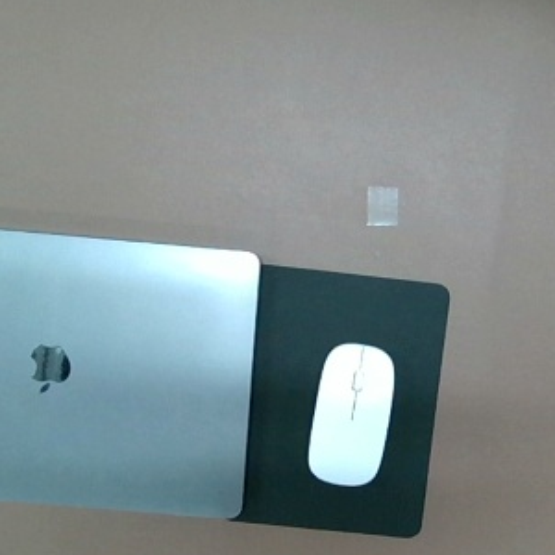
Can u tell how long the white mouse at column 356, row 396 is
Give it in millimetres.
Around 114mm, longest side.
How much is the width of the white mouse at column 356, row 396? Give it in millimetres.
About 60mm, judging by the image.
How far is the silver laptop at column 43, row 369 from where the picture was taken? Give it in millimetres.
Maybe 550mm.
